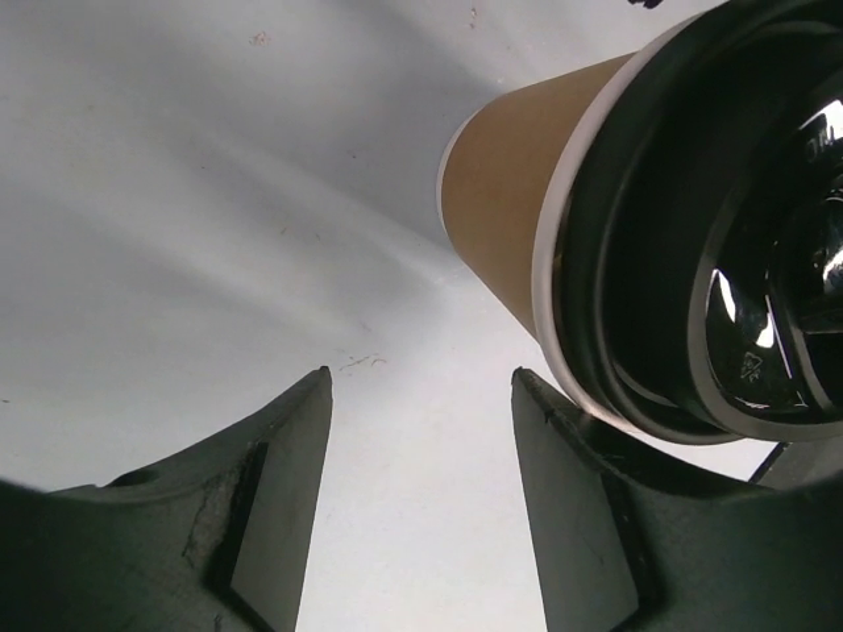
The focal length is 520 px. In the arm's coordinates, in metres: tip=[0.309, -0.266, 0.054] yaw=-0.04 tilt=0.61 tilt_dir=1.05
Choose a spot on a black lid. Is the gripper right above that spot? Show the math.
Black lid: at (701, 273)
Spot straight below the gripper: (381, 327)
Offset right in the image ≈ 0.027 m
Offset up in the image ≈ 0.046 m
Image right, in the arm's axes = (cos(yaw), sin(yaw)) = (cos(-0.04), sin(-0.04)) = (0.999, -0.040)
Image up, in the arm's axes = (-sin(yaw), cos(yaw)) = (0.040, 0.999)
Move = offset right × image right + offset up × image up = 0.027 × (0.999, -0.040) + 0.046 × (0.040, 0.999) = (0.029, 0.045) m
Goal = tip + move = (0.309, -0.266) + (0.029, 0.045) = (0.338, -0.221) m
Distance to move = √(0.029² + 0.045²) = 0.054 m
Lined up (within 0.02 m)? 0.054 ≥ 0.02, so no
